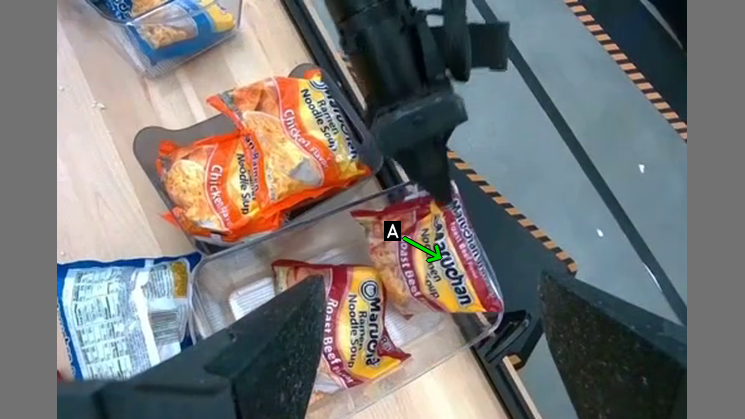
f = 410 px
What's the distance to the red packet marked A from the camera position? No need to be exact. Roughly 34 cm
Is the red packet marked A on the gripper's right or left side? Right
